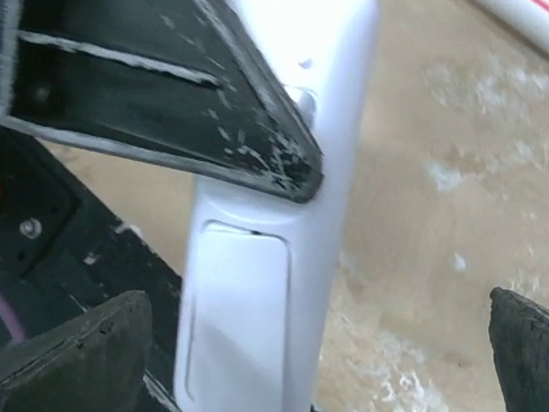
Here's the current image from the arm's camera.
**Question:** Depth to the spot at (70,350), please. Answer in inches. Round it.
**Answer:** 4 inches or so.

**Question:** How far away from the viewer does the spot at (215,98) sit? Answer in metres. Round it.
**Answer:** Its depth is about 0.14 metres.

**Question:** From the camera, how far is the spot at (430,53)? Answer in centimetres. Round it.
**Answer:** The camera is 31 centimetres from the spot at (430,53).

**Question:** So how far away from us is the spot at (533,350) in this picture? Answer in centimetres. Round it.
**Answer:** I'd say 11 centimetres.

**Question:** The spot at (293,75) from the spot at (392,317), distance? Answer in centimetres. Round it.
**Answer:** My estimate is 19 centimetres.

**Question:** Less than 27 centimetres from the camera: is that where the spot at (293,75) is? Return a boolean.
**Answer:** true

